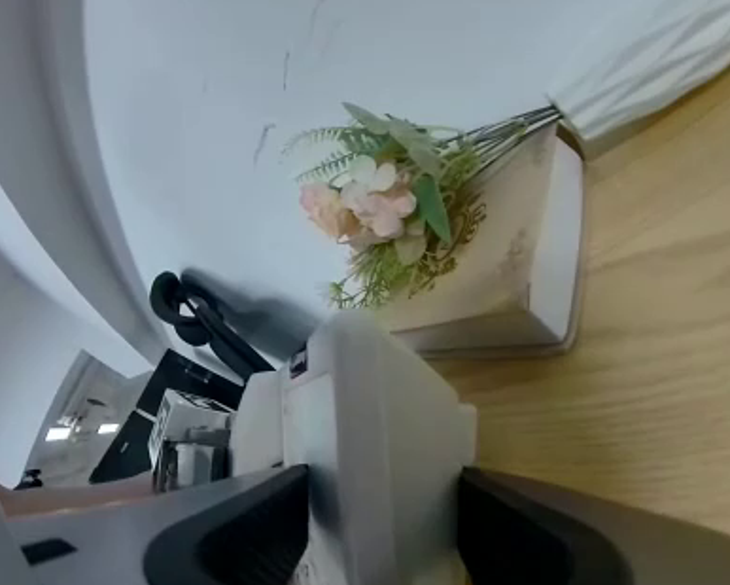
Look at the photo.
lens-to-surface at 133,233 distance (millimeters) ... 673
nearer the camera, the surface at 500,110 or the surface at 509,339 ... surface at 509,339
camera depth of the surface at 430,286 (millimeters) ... 186
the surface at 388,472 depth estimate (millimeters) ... 70
